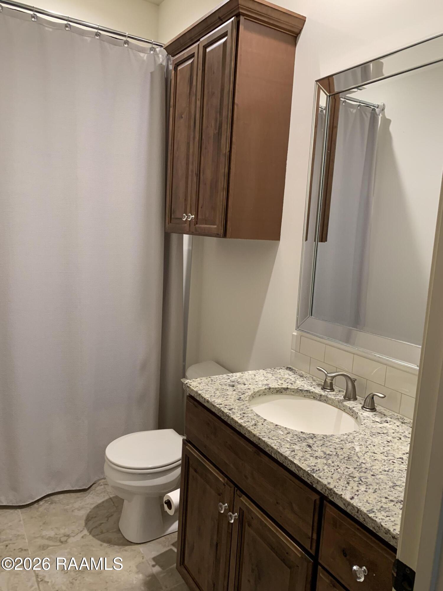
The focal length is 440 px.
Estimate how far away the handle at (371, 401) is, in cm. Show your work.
Edge pixels: (379, 392), (366, 410)
True span ~ 7.8 cm
Span in the image = sqrt((379 - 366)**2 + (410 - 392)**2) = 22 px
Depth = focal length * true span / span in the image = 440 * 7.8 / 22 = 156.0 cm
